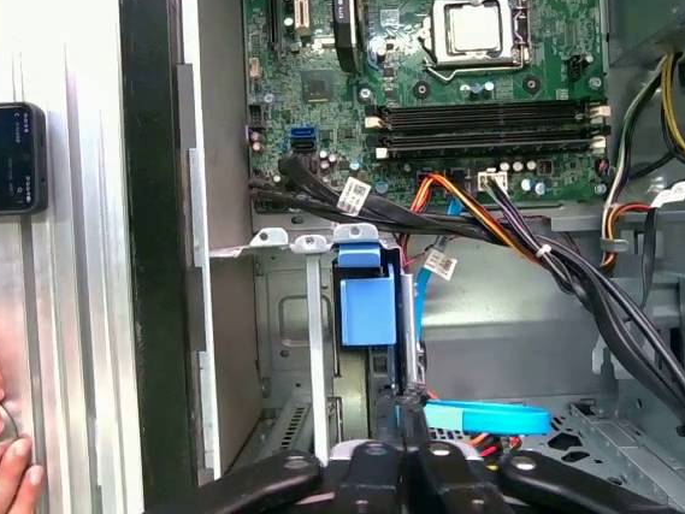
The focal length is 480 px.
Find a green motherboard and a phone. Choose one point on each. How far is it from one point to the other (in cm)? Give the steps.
Green motherboard: pixel (390, 117), depth ≈ 31.8 cm
Phone: pixel (13, 125), depth ≈ 33.8 cm
Difference in the image plane ≈ 27.0 cm
Depth difference = 33.8 − 31.8 = 2.0 cm
Distance = √(difference in the image plane² + depth difference²) = √(27.0² + 2.0²) = 27.1 cm
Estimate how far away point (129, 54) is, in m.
0.172
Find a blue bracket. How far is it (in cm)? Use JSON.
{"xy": [366, 297], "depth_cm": 18.8}
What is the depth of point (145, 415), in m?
0.173
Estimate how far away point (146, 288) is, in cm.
17.3
